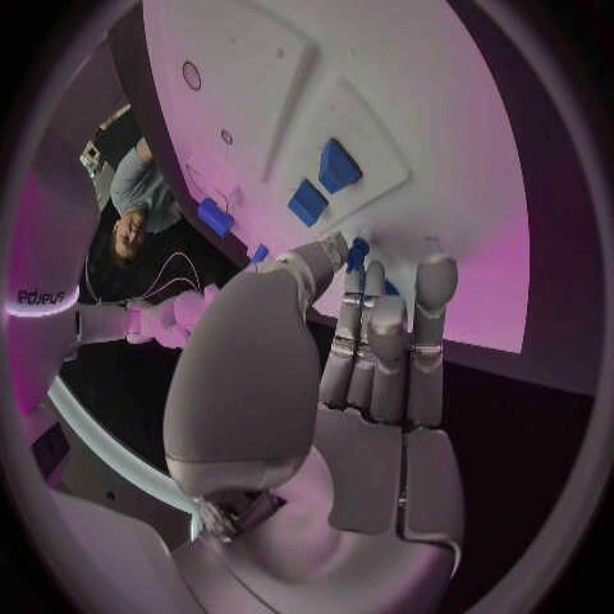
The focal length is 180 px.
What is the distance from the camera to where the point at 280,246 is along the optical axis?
240 mm

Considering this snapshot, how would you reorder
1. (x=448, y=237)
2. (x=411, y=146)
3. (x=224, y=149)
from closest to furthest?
(x=411, y=146) < (x=448, y=237) < (x=224, y=149)

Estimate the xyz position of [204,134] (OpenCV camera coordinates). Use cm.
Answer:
(-10.1, -13.3, 11.6)

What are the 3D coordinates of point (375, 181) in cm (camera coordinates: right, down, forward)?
(3.6, -5.5, 8.1)

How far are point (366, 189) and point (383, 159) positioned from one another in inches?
0.81

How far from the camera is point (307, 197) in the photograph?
0.107m

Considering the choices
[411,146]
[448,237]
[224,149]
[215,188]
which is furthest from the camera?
[215,188]

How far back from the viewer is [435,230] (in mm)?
87

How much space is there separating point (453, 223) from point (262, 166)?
0.139m

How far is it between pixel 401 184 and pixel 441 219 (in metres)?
0.029

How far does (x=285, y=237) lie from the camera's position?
0.689 feet

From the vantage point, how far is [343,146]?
75 mm

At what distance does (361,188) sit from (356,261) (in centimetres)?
3.9

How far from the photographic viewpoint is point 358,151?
73mm

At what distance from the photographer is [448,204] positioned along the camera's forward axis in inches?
2.74

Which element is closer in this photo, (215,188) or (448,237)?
(448,237)

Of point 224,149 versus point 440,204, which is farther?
point 224,149

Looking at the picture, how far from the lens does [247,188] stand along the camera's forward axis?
0.167 metres

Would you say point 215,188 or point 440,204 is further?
point 215,188

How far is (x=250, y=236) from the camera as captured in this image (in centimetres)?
28.5

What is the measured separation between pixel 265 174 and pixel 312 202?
0.057m

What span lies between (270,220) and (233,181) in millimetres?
59

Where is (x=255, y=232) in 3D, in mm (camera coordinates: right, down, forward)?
(-86, -97, 260)
